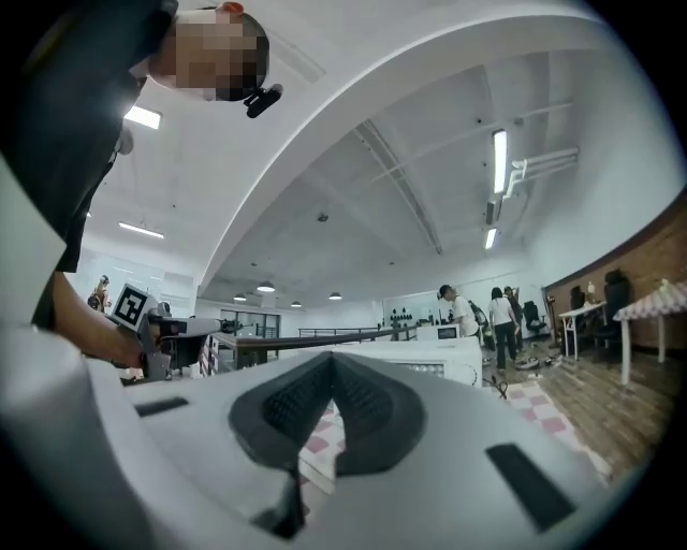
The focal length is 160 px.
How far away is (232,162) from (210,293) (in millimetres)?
5540

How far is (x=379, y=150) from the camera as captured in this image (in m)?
2.064

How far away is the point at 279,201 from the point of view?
125.12 inches

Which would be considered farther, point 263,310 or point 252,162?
point 263,310

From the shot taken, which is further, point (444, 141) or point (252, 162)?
point (252, 162)

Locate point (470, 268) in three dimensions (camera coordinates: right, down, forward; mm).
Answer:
(4506, -207, 4494)

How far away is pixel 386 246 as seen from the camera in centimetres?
511.2

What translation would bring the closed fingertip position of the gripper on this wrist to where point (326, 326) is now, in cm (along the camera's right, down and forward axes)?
(-36.1, 209.5, 641.9)

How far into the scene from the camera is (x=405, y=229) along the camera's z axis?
4197 mm

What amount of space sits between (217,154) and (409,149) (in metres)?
3.108

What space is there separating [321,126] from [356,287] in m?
6.019

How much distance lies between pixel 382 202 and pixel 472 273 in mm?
3998

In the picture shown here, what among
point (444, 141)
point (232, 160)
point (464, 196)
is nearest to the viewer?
point (444, 141)

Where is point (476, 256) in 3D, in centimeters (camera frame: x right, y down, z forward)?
(473.0, -60.7, 444.6)

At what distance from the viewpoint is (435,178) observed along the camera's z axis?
2.435 m

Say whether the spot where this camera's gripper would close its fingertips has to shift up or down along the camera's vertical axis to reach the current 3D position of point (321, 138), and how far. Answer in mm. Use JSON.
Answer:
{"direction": "up", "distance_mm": 908}

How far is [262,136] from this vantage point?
187.2 centimetres

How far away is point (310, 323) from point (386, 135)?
6.663 metres

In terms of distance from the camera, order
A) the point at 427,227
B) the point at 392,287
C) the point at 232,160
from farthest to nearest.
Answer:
the point at 392,287 → the point at 427,227 → the point at 232,160

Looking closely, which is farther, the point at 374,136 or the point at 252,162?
the point at 252,162

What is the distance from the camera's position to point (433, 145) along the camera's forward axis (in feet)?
6.044

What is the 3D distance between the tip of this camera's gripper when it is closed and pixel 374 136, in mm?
2710

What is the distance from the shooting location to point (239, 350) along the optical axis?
826mm

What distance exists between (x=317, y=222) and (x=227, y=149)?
2.496 metres

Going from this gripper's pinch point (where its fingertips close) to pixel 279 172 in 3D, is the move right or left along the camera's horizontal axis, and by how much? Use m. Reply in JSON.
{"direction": "left", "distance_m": 0.416}

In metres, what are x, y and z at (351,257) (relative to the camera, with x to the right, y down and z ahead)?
(0.576, -0.619, 5.865)

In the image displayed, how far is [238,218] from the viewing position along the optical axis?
154.4 cm
